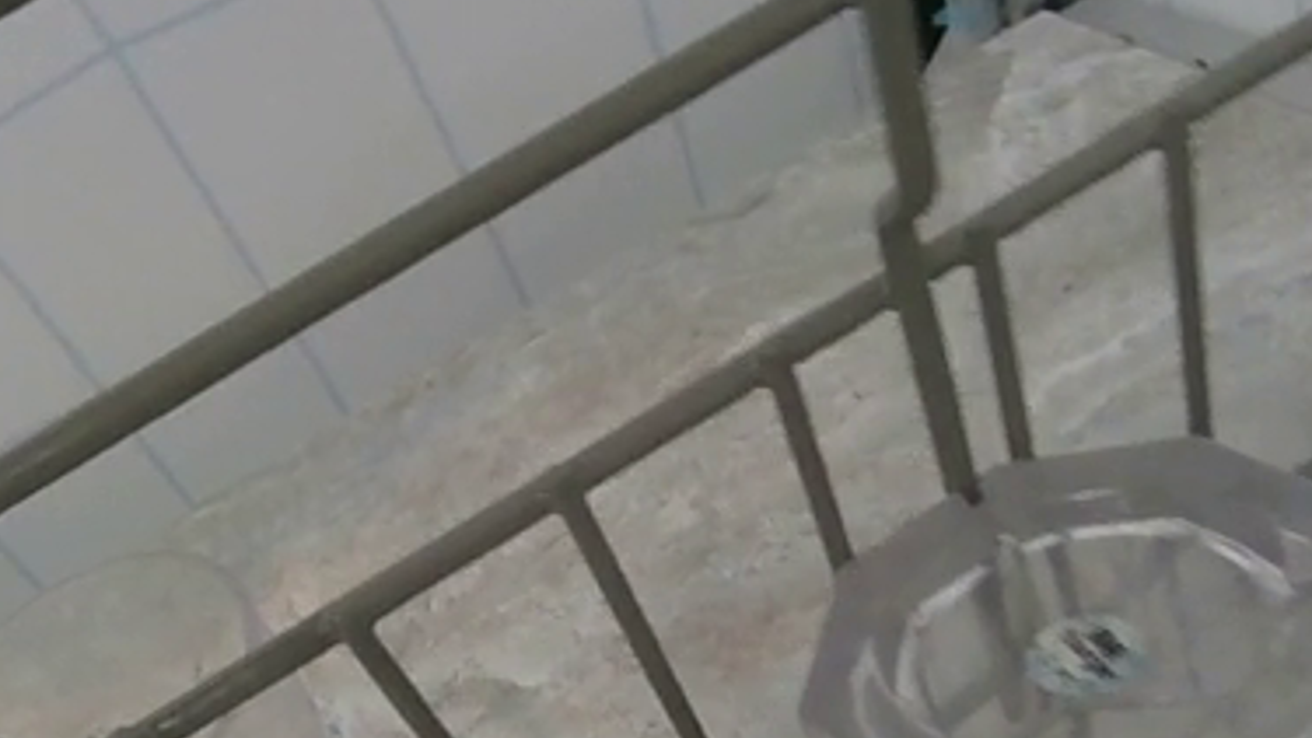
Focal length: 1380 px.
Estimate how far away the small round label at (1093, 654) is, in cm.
14.3
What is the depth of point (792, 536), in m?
0.364
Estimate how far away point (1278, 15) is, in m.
0.458
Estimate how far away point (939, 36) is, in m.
0.561
